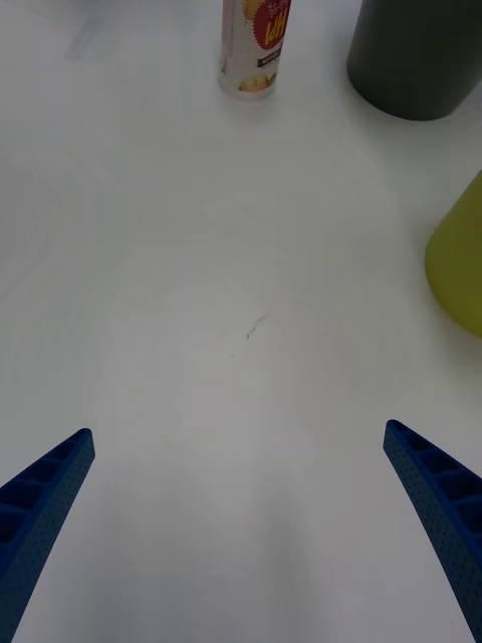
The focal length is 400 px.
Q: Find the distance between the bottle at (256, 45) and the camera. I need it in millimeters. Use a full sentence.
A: Looking through the camera, the bottle at (256, 45) is about 384 millimeters away.
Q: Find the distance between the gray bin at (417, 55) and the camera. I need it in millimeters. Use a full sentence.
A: Looking through the camera, the gray bin at (417, 55) is about 402 millimeters away.
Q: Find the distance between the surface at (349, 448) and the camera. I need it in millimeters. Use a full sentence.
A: Looking through the camera, the surface at (349, 448) is about 313 millimeters away.
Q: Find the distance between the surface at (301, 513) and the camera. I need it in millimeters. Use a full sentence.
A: Looking through the camera, the surface at (301, 513) is about 290 millimeters away.
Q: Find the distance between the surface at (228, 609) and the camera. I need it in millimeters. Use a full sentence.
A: Looking through the camera, the surface at (228, 609) is about 261 millimeters away.
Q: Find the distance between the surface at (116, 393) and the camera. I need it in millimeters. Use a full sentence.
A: Looking through the camera, the surface at (116, 393) is about 307 millimeters away.
